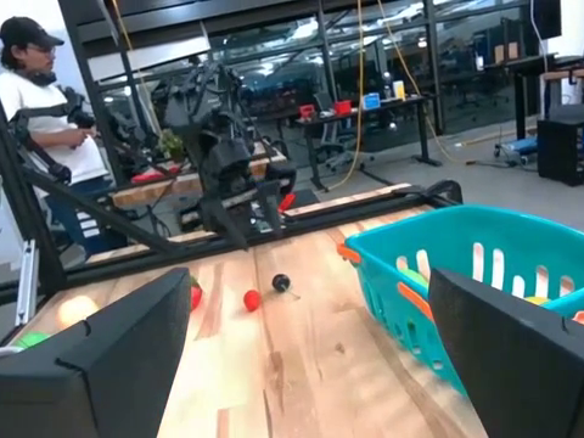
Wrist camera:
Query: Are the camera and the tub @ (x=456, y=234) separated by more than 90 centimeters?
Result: nope
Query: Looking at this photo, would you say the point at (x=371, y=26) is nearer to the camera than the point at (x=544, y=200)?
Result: nope
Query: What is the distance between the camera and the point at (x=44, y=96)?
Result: I'd estimate 186.2 centimeters.
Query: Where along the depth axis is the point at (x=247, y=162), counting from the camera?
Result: Looks like 53.1 centimeters.
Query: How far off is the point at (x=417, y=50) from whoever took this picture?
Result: It's roughly 478.0 centimeters from the lens.
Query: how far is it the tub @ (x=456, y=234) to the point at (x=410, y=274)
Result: Best guess: 7.1 centimeters.
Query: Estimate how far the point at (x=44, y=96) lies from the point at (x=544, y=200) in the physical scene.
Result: Somewhere around 331.0 centimeters.
